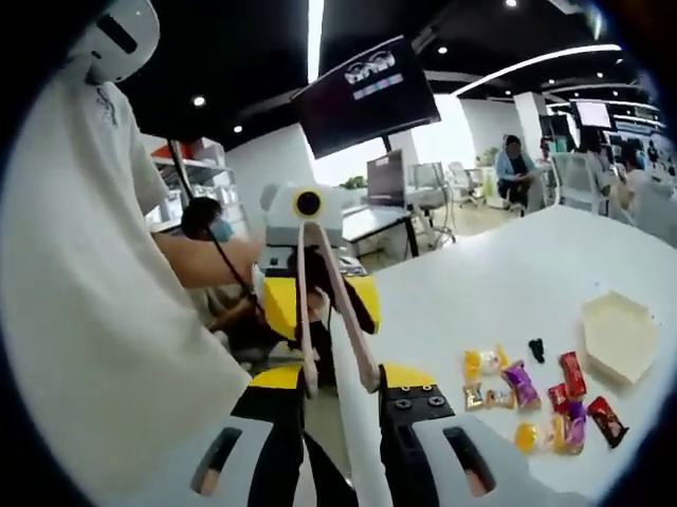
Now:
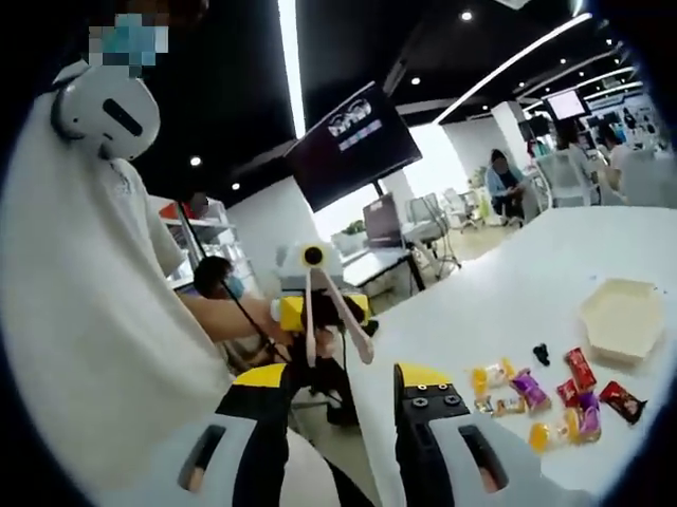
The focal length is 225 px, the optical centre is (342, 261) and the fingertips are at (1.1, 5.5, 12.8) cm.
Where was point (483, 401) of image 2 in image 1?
[473, 389]
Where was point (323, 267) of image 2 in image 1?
[318, 220]
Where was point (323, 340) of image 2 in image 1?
[312, 305]
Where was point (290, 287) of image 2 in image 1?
[279, 243]
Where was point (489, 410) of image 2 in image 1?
[478, 399]
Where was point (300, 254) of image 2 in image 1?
[294, 198]
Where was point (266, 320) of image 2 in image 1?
[248, 270]
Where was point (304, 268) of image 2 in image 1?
[296, 219]
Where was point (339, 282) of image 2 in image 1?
[333, 238]
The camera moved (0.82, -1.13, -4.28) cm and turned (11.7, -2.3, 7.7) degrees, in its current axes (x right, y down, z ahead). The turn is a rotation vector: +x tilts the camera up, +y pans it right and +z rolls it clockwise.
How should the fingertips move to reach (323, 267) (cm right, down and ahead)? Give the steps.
Same point in image 1: (318, 220)
Lens distortion: small
With the camera's turn undone = (318, 220) rotated by (-11.7, 2.3, -7.7) degrees = (325, 269)
Shift in x = 325 - 323 = 2 px, too small to triangulate
Depth: about 26.6 cm
Right of the camera = (x - centre x) * depth / focal length = (323 - 342) * 26.6 / 225 = -2.2 cm
Down from the camera = (y - centre y) * depth / focal length = (267 - 261) * 26.6 / 225 = 0.7 cm
Offset = (right, down, depth) - fingertips = (-2.2, 0.7, 26.6) - (1.1, 5.5, 12.8) = (-3.3, -4.8, 13.8) cm
Would the fingertips close on that exact spot? no
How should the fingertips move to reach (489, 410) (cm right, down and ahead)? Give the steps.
Same point in image 1: (478, 399)
Lens distortion: large, but it mostly cancels out here
With the camera's turn undone = (478, 399) rotated by (-11.7, 2.3, -7.7) degrees = (538, 452)
Shift in x = 538 - 489 = 49 px
Pixels from centre = 538 - 342 = 196 px
Depth = (focal length * move right - pixels from centre * move ahead) / shift = (225 * 0.82 - 196 * (-4.28)) / 49 = (184.5 - (-838.88)) / 49 = 1023.38 / 49 = 20.9 cm
Right of the camera: about 20.3 cm
Down from the camera: about 20.6 cm
Offset = (right, down, depth) - fingertips = (20.3, 20.6, 20.9) - (1.1, 5.5, 12.8) = (19.2, 15.1, 8.1) cm
Would the fingertips close on that exact spot? no
